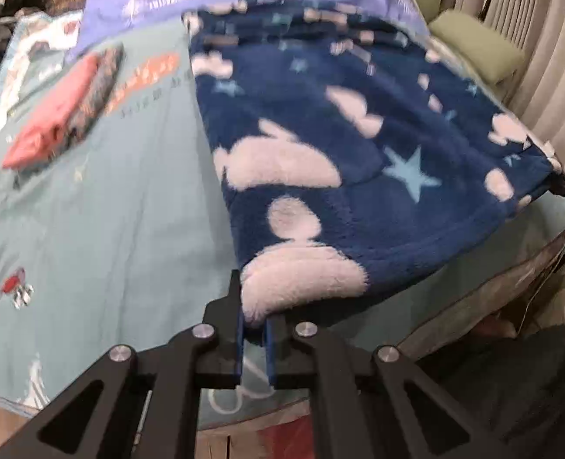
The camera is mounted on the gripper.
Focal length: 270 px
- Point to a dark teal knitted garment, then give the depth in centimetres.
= Not visible
- How far is the fleecy navy garment at pixel x=352, y=145 from where the picture was taken? I need it in centimetres. A rough figure will do. Just the number.
= 19
- pale teal bedspread visible? Answer yes or no.
= Yes
